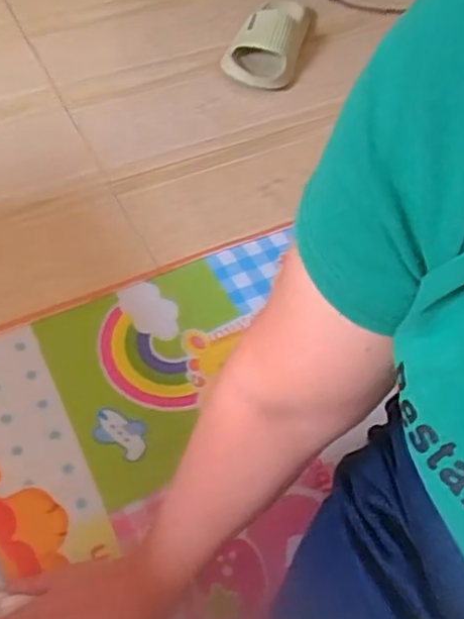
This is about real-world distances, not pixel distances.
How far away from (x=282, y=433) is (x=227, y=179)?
522 millimetres

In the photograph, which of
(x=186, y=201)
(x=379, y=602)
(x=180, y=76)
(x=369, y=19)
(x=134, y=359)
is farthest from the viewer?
(x=369, y=19)

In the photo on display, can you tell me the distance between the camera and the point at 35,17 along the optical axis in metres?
1.060

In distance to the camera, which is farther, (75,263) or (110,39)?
(110,39)

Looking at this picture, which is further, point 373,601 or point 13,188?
point 13,188

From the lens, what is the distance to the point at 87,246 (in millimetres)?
771

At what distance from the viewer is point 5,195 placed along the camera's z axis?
0.801 metres

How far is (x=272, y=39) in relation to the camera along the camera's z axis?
3.211 ft

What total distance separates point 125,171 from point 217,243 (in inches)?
7.08

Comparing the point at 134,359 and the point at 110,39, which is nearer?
the point at 134,359

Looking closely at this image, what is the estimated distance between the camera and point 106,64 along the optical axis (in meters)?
1.008

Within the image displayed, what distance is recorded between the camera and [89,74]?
3.210 feet

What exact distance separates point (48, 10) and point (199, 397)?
2.599 feet

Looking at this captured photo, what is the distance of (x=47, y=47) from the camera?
1014mm

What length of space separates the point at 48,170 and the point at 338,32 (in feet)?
1.977

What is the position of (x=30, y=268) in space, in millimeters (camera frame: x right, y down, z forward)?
(-236, -49, 737)

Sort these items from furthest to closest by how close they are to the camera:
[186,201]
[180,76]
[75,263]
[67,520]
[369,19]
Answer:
[369,19] → [180,76] → [186,201] → [75,263] → [67,520]

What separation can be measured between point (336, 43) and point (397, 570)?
0.924 m

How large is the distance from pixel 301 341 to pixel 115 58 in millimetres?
818

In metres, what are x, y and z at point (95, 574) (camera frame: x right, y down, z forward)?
(-0.110, 0.210, 0.517)

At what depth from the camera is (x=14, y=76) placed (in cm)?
97.6

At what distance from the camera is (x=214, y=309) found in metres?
0.725

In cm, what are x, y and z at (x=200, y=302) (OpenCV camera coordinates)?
(-3.6, -0.9, 72.7)
